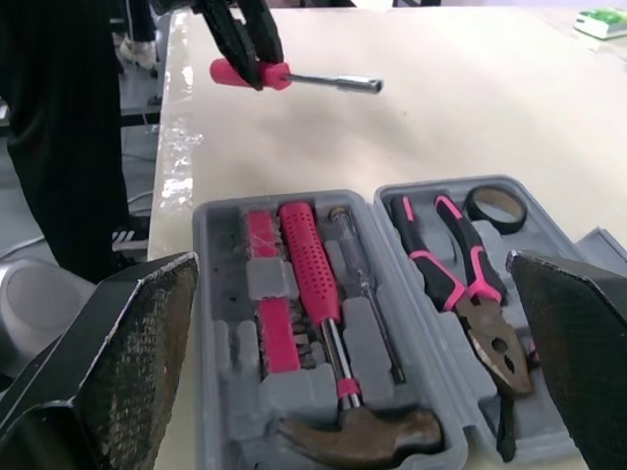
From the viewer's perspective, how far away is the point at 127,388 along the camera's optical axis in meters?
0.07

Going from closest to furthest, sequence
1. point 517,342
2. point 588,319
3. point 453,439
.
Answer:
point 588,319
point 453,439
point 517,342

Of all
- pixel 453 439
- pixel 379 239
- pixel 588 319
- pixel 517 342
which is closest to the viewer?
pixel 588 319

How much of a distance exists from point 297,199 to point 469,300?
0.450ft

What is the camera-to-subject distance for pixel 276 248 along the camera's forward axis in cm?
29.7

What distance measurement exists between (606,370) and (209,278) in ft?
0.78

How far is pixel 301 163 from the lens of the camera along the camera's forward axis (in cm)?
38.8

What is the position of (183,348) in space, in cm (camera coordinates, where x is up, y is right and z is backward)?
(-2.2, -2.6, -8.8)

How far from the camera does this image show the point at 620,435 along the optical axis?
6.6cm

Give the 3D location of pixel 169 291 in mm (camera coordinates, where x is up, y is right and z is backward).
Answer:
(-11, -27, -84)

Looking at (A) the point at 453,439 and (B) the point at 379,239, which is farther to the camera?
(B) the point at 379,239

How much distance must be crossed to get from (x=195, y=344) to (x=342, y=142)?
242mm

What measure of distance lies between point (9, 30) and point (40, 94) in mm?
111

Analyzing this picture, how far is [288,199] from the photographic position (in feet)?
1.07

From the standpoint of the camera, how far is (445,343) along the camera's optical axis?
0.24m

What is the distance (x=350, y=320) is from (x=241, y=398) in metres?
0.07

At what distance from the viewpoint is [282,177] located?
37.3 centimetres

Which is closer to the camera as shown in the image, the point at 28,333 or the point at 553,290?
the point at 553,290

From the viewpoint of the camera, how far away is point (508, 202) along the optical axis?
1.112ft

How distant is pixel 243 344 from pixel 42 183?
2.783ft

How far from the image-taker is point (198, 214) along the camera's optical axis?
0.32m

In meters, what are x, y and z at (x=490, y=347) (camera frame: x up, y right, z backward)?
(-0.062, 0.097, -0.247)

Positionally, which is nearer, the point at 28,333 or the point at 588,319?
the point at 588,319
